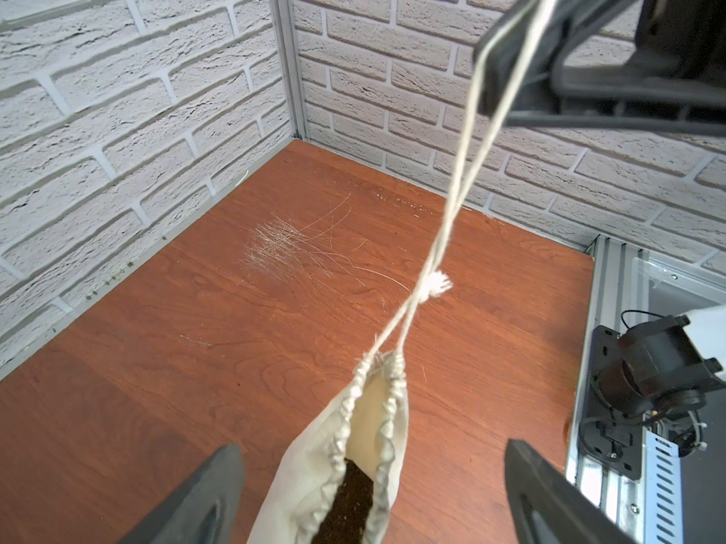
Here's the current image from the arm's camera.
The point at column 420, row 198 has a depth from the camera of 65.5 cm.
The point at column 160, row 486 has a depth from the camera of 36.3 cm.
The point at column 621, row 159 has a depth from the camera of 50.4 cm.
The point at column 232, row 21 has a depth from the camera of 57.1 cm.
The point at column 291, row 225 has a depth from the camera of 60.6 cm.
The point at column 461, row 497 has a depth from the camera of 35.7 cm.
